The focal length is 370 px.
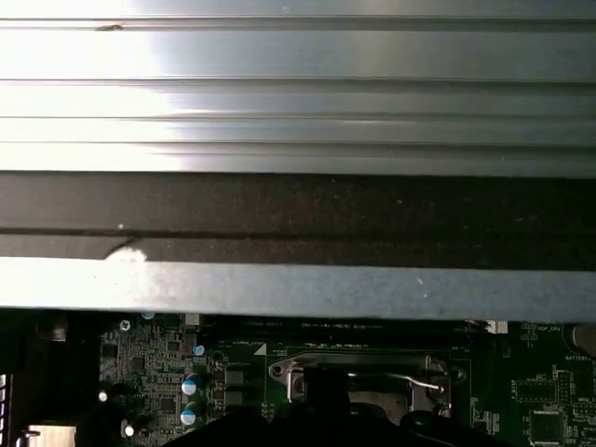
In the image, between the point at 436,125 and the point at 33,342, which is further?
the point at 436,125

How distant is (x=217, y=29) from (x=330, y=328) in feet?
0.605

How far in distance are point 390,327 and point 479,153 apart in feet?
0.395

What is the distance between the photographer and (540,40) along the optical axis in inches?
8.40

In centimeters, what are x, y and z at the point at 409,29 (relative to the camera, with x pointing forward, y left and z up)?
(21.4, -6.5, 11.7)

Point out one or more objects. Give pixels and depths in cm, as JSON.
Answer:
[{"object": "case wall", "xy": [298, 290], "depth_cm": 4.8}]

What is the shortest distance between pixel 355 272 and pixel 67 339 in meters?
0.179

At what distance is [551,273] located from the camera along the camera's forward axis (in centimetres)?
4.7

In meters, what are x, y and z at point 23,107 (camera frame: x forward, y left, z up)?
(0.228, 0.172, 0.076)

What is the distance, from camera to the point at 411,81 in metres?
0.219

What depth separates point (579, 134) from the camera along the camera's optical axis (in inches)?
8.63

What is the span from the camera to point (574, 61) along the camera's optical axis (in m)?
0.213

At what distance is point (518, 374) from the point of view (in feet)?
0.624

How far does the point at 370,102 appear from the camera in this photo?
0.223 m

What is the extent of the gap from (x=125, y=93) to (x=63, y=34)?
0.164 ft

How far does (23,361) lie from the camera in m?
0.168

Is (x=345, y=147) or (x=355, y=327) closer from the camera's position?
(x=355, y=327)
